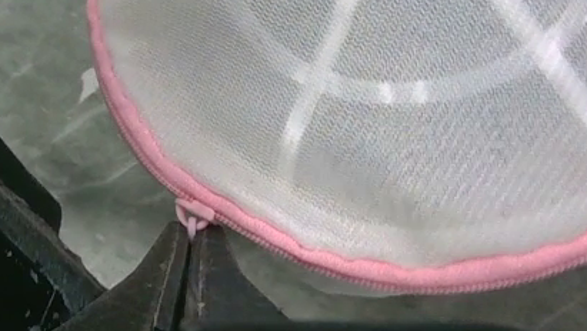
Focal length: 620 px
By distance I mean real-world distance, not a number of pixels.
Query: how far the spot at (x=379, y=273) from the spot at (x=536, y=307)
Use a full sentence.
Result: Taking depth into account, the spot at (x=379, y=273) and the spot at (x=536, y=307) are 0.112 m apart.
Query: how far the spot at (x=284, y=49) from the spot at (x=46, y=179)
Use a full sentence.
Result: Taking depth into account, the spot at (x=284, y=49) and the spot at (x=46, y=179) are 0.154 m apart.
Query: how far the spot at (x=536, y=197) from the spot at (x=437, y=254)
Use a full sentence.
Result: Taking depth into account, the spot at (x=536, y=197) and the spot at (x=437, y=254) are 0.024 m apart.
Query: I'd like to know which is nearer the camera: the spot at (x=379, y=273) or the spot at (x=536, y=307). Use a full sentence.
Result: The nearer to the camera, of the spot at (x=379, y=273) and the spot at (x=536, y=307), is the spot at (x=379, y=273).
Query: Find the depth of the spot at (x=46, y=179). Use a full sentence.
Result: The spot at (x=46, y=179) is at a depth of 0.250 m.
